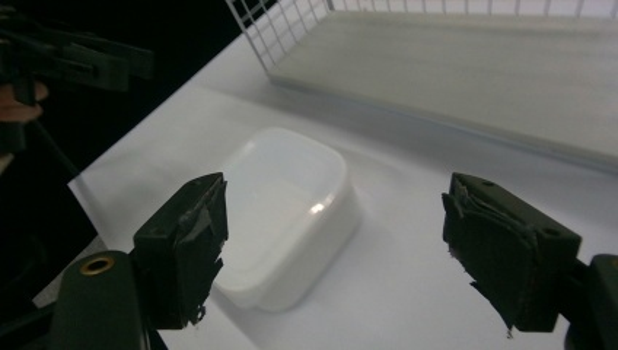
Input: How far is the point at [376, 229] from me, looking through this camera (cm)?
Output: 25.6 cm.
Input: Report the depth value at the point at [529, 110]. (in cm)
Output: 25.2 cm.
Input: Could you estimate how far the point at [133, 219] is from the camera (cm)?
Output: 36.9 cm.
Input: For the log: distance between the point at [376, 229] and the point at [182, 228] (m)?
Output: 0.206 m.
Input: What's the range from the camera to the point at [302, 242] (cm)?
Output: 20.3 cm.
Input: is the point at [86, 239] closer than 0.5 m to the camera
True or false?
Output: False.
